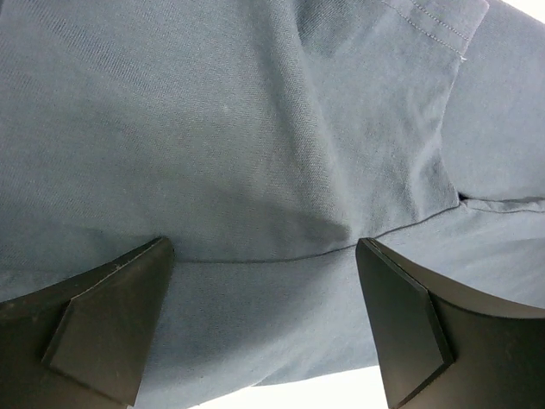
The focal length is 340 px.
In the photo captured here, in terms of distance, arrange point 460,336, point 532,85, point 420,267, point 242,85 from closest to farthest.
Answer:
point 460,336, point 420,267, point 242,85, point 532,85

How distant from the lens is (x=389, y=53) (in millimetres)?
155

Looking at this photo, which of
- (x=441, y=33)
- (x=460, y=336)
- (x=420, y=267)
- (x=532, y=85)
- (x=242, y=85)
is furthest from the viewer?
(x=532, y=85)

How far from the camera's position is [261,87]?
0.459ft

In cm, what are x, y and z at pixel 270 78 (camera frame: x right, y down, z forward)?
(-0.1, -5.2, 14.0)

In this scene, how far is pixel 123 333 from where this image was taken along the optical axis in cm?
10.5

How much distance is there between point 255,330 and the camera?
6.30 inches

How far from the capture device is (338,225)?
16.7 cm

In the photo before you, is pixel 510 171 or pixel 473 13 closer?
pixel 473 13

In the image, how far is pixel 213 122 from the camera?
0.14 metres

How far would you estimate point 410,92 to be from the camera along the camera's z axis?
6.50 inches

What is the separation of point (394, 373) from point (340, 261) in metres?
0.07

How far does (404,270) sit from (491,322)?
44 mm

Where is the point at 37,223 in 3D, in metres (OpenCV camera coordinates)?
(-0.086, 0.007, 0.121)

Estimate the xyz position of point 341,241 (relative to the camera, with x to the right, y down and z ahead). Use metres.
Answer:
(0.035, 0.018, 0.170)

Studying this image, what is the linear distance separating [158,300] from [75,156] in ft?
0.21

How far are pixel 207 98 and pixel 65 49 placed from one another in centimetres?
5.0

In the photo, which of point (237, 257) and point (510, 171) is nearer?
point (237, 257)

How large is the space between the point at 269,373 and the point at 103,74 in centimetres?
16.6

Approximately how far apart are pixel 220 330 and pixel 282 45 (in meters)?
0.13

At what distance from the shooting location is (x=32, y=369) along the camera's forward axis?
2.61 inches

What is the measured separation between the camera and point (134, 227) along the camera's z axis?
0.14 m

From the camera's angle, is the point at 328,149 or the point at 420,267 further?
the point at 328,149
